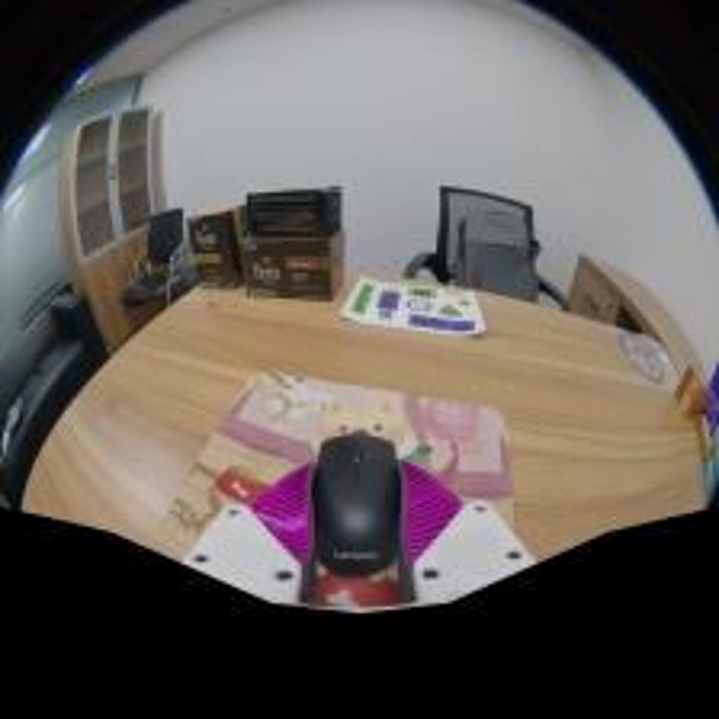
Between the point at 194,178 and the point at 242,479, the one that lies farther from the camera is the point at 194,178.
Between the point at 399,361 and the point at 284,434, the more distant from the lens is the point at 399,361.
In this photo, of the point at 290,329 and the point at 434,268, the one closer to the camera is the point at 290,329.
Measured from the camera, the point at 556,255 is 49.0 in away.
